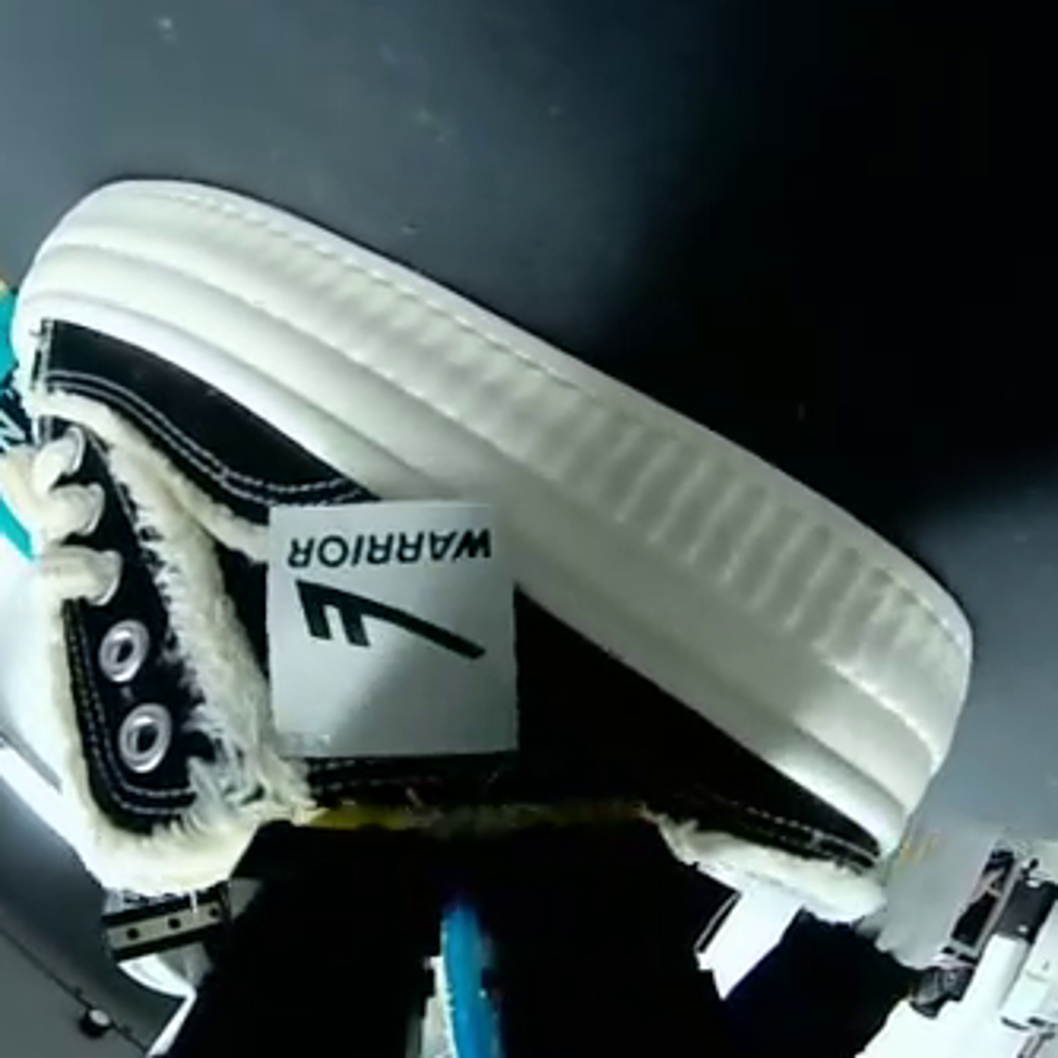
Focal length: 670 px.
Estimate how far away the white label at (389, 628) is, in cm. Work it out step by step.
Real size ≈ 3.6 cm
Endpoints: (384, 506), (396, 756)
Size in the image = √((396 - 384)² + (756 - 506)²) = 250 px
Distance = focal length · real size / size in the image = 670 · 3.6 / 250 = 9.6 cm
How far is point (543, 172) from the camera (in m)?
0.067
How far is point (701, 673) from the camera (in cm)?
8.5
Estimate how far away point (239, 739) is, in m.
0.094
